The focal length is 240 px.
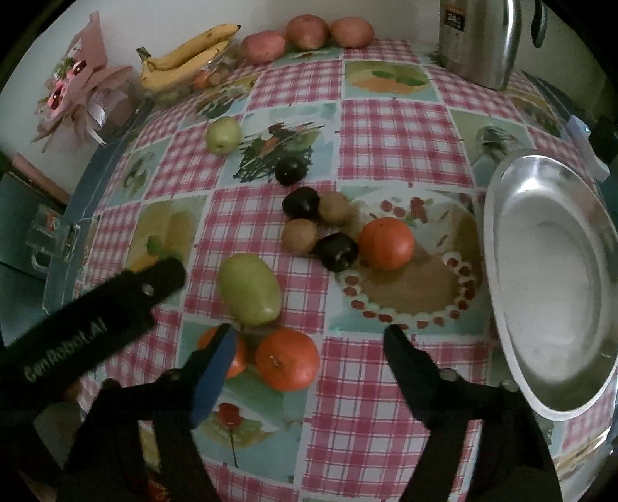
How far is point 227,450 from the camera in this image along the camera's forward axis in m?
0.14

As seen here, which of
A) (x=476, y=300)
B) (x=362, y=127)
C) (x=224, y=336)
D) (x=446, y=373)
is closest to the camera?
(x=446, y=373)

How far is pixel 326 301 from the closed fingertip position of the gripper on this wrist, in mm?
38

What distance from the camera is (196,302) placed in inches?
7.30

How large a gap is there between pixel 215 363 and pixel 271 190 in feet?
0.52

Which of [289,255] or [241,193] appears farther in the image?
[241,193]

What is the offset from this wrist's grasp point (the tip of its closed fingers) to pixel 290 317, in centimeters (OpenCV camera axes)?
(-1.3, 0.1, 3.6)

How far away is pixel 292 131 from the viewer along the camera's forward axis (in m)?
0.22

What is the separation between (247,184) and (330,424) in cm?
21.4

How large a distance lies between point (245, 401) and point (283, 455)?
0.05m

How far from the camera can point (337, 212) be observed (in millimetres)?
164

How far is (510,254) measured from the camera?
0.452 feet

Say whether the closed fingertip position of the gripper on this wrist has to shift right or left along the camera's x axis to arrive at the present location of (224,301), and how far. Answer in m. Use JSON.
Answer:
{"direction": "left", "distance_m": 0.058}

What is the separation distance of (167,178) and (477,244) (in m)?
0.34

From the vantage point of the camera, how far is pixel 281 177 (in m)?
0.19

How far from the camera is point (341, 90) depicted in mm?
230

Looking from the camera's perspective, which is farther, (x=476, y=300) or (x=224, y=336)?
(x=476, y=300)

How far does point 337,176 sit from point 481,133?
0.18 m

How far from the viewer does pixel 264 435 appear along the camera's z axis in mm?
138

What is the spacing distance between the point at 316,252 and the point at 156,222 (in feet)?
0.64

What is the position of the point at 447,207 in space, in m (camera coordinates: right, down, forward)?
(0.112, -0.047, 0.163)

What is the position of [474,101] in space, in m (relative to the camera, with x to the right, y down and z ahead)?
(0.210, -0.207, 0.188)

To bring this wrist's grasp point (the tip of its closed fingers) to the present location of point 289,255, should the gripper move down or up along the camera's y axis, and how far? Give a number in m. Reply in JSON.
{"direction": "up", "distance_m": 0.044}

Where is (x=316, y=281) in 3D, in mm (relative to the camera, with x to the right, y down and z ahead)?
(6, 12, 170)

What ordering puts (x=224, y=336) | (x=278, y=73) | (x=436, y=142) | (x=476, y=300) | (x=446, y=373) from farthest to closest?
(x=278, y=73) → (x=436, y=142) → (x=476, y=300) → (x=224, y=336) → (x=446, y=373)

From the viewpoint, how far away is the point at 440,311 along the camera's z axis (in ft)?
0.47

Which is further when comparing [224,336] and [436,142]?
[436,142]
